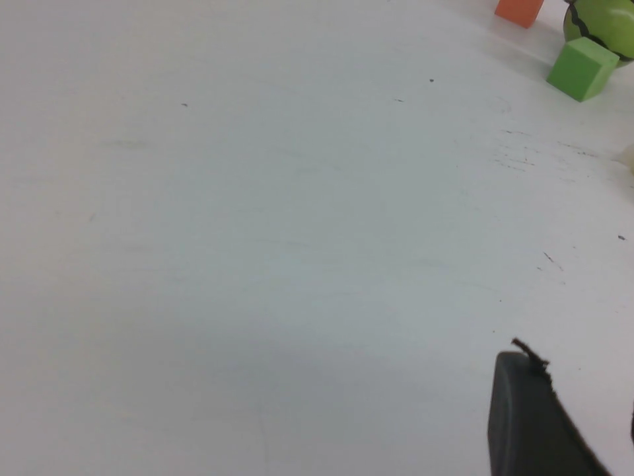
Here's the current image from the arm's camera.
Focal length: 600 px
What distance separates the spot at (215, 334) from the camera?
0.239 meters
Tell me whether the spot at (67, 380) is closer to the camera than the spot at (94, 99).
yes
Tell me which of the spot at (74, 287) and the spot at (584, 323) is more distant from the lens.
the spot at (584, 323)
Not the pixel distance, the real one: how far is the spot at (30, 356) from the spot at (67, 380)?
0.016 meters
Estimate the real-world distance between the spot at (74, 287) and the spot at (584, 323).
0.231 meters
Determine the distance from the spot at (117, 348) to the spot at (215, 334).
0.036 meters
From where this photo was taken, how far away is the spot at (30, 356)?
0.217 meters
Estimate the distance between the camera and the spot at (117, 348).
0.226 meters
